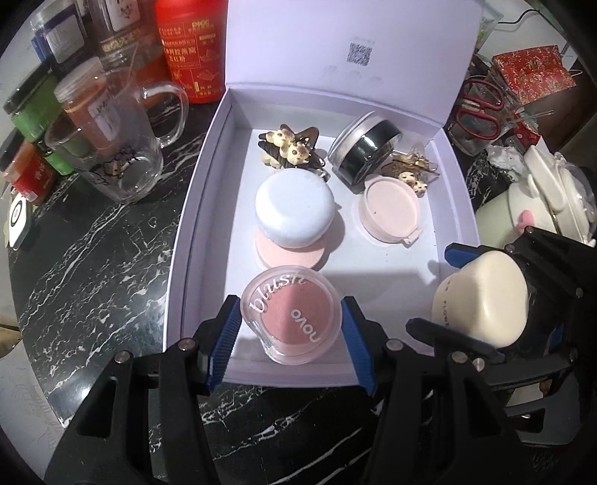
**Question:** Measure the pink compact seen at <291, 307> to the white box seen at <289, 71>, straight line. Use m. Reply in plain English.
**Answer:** Roughly 0.169 metres in a straight line.

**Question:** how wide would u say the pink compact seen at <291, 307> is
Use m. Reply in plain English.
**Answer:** About 0.048 metres.

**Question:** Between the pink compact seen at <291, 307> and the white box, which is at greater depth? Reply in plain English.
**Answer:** The white box is farther.

